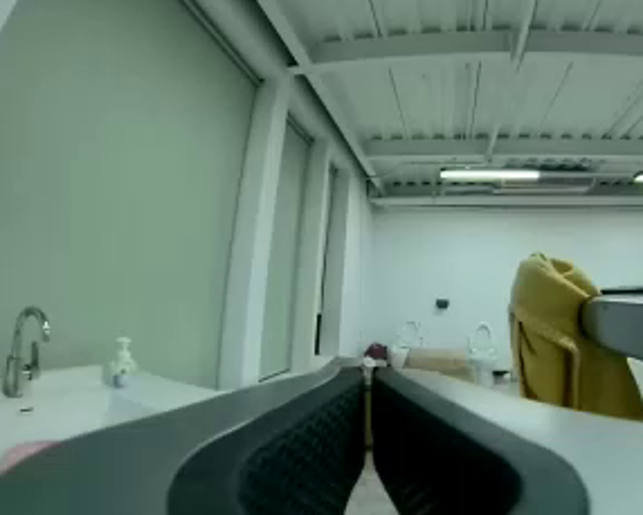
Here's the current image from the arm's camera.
Input: depth check: the cloth seen at (554, 333) beyond point (97, 199)?
Output: no
Input: Would point (430, 363) be farther from the viewpoint than point (75, 426)?
Output: yes
Input: Which of point (628, 192) and point (61, 340) is at the greater distance from the camera? Tell me briefly.
Output: point (628, 192)
Input: What is the distance between the camera and point (61, 122)? Answer in a sentence.
Output: I'd say 102.9 cm.
Input: camera to point (459, 124) distance pls
Answer in a sentence.
Output: I'd say 314.8 cm.
Input: How distant is point (61, 340) from the cloth seen at (554, 333)? Tell me briefly.
Output: 145.6 cm or so.
